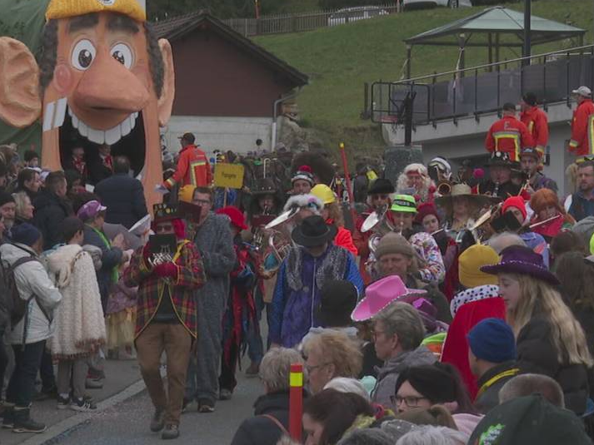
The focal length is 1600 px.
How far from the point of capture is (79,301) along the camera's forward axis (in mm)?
12582

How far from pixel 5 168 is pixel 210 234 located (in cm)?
445

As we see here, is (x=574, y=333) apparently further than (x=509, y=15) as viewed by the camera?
No

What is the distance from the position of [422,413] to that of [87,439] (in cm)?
603

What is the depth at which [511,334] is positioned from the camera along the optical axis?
749 cm

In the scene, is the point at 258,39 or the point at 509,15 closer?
the point at 509,15

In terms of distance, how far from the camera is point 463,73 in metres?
37.6

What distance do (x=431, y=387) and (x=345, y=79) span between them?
50.8 meters

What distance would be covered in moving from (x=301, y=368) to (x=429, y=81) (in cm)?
3783

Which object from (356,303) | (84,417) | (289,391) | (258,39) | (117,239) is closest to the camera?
(289,391)

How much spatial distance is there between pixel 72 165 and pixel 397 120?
1429cm

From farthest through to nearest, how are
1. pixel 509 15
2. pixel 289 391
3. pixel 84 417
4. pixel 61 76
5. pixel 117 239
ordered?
1. pixel 509 15
2. pixel 61 76
3. pixel 117 239
4. pixel 84 417
5. pixel 289 391

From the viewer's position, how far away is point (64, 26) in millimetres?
19732

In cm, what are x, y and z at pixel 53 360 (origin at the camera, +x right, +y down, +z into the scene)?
(-192, 109, 1262)

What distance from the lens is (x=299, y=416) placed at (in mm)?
6685

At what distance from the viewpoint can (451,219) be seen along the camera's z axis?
14217 mm

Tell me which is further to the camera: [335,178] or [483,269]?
[335,178]

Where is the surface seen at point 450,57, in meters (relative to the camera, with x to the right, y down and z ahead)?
(5.39, -5.81, 56.54)

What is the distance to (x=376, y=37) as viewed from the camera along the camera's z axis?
62.3 meters

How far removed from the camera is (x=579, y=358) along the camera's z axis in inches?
312

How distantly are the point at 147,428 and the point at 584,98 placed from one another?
10.8 metres

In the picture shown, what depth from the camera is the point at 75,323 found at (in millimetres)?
12551

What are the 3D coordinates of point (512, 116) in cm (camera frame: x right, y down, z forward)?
(286, -140, 2134)
